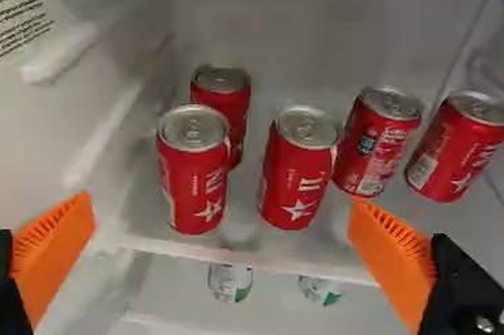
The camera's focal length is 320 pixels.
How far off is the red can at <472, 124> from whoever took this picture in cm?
It's roughly 27.3 cm from the lens.
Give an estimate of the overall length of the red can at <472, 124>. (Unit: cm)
About 10.7 cm, I think.
